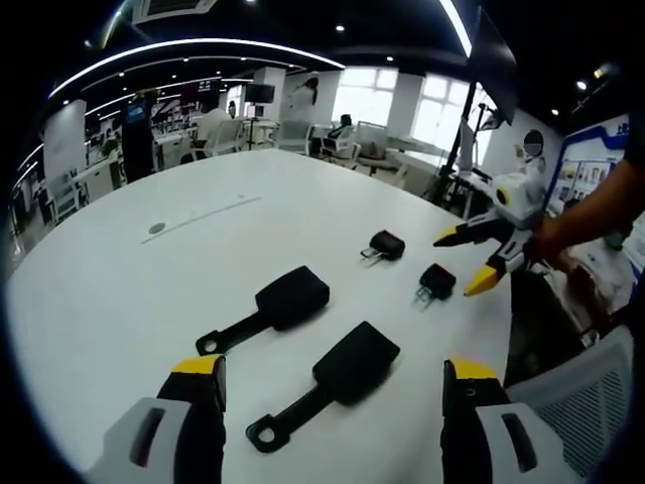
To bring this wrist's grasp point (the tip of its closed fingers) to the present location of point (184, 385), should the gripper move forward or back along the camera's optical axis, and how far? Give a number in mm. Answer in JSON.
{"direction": "back", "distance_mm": 55}

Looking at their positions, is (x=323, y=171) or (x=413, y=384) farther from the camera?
(x=323, y=171)

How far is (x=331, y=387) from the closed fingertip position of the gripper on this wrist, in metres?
0.06

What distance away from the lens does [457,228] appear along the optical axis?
0.30 metres

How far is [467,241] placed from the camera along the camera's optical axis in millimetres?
293

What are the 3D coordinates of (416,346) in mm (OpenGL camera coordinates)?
(98, -100, -218)

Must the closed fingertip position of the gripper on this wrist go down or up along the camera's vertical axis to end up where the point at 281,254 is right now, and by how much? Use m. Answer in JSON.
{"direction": "up", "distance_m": 0.066}

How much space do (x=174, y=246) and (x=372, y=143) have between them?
8.923ft

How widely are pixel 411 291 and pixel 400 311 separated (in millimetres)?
47

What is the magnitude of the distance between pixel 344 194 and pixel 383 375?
1.550 ft

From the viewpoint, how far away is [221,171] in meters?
0.61

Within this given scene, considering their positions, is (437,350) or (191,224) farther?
(191,224)

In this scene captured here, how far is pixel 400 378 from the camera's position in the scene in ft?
0.60

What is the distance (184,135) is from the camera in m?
2.02

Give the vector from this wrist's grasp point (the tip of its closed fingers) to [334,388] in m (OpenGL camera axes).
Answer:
(-0.002, -0.046, -0.035)

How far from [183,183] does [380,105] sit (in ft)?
15.89

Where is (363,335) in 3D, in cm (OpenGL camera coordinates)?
(2.9, -7.0, -18.6)

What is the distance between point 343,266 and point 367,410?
20.2cm

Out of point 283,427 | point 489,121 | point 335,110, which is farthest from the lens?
point 335,110

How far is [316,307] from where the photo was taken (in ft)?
0.77

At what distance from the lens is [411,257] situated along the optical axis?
36.2 cm

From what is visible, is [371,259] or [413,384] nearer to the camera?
[413,384]

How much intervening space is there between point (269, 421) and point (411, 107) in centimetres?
493.3

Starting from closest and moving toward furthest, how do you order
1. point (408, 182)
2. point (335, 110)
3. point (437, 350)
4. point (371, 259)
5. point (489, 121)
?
point (437, 350) < point (371, 259) < point (489, 121) < point (408, 182) < point (335, 110)

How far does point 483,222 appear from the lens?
0.26 metres

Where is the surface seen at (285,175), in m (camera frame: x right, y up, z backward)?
(-0.147, 0.265, -0.629)

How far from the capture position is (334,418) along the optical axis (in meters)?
0.15
